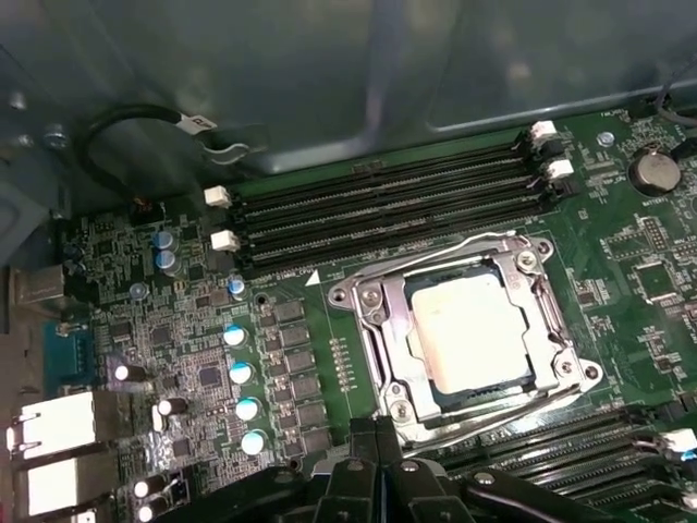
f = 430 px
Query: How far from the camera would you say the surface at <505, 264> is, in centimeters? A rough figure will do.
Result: 18 centimeters
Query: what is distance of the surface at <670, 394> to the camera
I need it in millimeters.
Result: 176 millimeters
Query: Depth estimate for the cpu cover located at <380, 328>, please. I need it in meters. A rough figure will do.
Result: 0.18 meters
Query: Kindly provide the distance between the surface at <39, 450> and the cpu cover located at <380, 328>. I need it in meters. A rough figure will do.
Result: 0.12 meters
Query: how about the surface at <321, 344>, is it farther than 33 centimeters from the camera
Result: No
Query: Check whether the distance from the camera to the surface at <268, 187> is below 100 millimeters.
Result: No
